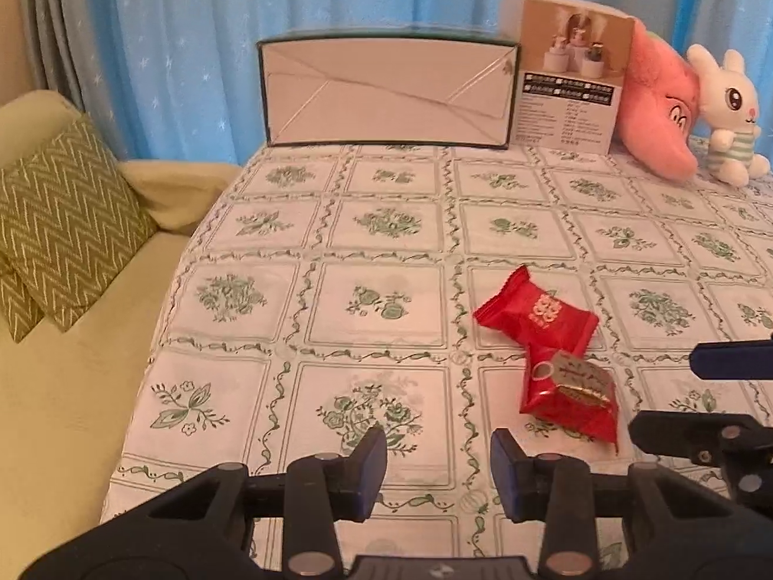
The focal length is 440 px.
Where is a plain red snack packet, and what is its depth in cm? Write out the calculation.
Position in the image: (526, 313)
Opposite edges: (499, 292), (583, 352)
Apparent span = sqrt((583 - 499)**2 + (352 - 292)**2) = 103 px
Real span ~ 6.3 cm
Distance = focal length * real span / apparent span = 440 * 6.3 / 103 = 26.9 cm
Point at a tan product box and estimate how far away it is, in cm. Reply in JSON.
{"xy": [575, 43], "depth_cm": 40.0}
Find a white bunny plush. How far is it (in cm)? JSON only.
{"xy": [729, 108], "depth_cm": 41.9}
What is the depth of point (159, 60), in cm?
75.5
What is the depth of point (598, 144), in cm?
48.7
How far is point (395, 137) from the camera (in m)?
0.454
